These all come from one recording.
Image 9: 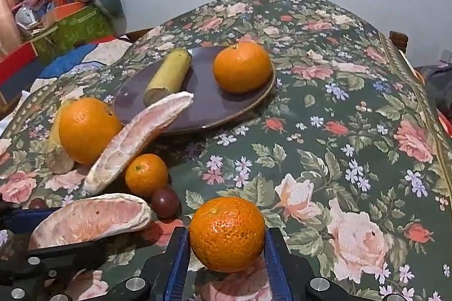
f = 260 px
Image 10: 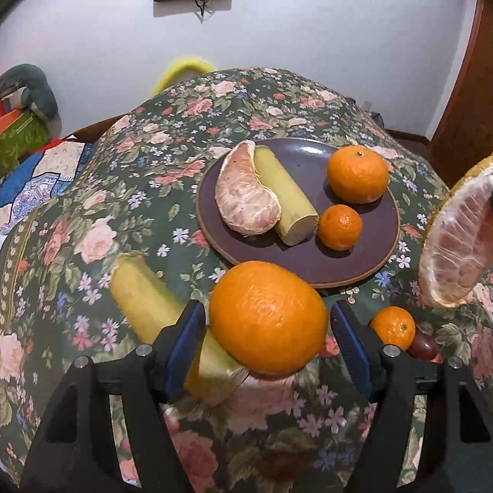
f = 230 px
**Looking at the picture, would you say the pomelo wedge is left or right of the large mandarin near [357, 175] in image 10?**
Left.

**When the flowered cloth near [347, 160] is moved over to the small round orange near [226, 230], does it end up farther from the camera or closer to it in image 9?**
Closer.

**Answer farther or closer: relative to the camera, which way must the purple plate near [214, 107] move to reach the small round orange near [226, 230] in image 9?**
Closer.

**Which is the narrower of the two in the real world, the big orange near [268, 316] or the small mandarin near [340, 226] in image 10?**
The small mandarin.

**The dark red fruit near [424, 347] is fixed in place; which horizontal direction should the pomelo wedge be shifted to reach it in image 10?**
Right.

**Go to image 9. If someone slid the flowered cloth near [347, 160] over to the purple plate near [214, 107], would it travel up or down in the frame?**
Up.

